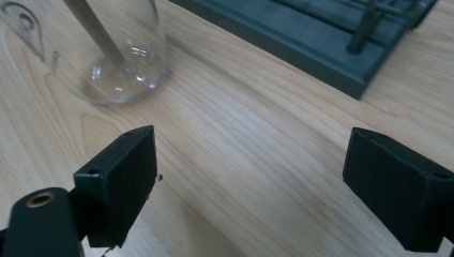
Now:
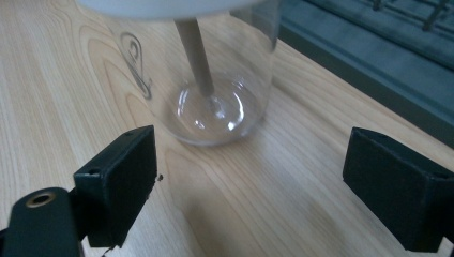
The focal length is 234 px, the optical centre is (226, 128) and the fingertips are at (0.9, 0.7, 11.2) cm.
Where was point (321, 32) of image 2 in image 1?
out of view
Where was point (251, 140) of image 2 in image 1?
[157, 96]
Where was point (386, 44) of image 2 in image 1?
[270, 3]
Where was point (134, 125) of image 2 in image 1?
[52, 99]
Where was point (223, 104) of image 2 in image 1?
[133, 70]
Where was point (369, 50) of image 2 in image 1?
[257, 10]
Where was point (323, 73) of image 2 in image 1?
[225, 35]
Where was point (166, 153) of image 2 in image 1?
[82, 117]
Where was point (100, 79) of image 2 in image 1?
[18, 64]
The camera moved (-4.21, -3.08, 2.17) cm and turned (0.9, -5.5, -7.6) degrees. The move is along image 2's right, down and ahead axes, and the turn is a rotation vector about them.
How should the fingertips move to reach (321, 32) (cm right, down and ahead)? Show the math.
Match in image 1: out of view, so can't triangulate
Estimated depth ~ 17.1 cm
Right of the camera = (x - centre x) * depth / focal length = (321 - 226) * 17.1 / 234 = 6.9 cm
Down from the camera = (y - centre y) * depth / focal length = (32 - 128) * 17.1 / 234 = -7.0 cm
Offset = (right, down, depth) - fingertips = (6.9, -7.0, 17.1) - (0.9, 0.7, 11.2) = (6.0, -7.7, 5.9) cm
Between the fingers? no
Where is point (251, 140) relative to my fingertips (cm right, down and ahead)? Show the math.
Match in image 1: (157, 96)
Lens distortion: small
Corrected for the turn = (157, 96) rotated by (-0.9, 5.5, 7.6) degrees = (185, 93)
Parallax in x = 185 - 251 = -66 px
Pixels from centre = 185 - 226 = -41 px
Depth = (focal length * move right - pixels from centre * move ahead) / parallax = (234 * (-4.21) - (-41) * 2.17) / (-66) = (-985.14 - (-88.97)) / (-66) = -896.17 / (-66) = 13.6 cm
Right of the camera = (x - centre x) * depth / focal length = (251 - 226) * 13.6 / 234 = 1.5 cm
Down from the camera = (y - centre y) * depth / focal length = (140 - 128) * 13.6 / 234 = 0.7 cm
Offset = (right, down, depth) - fingertips = (1.5, 0.7, 13.6) - (0.9, 0.7, 11.2) = (0.6, 0.0, 2.4) cm
Between the fingers? no
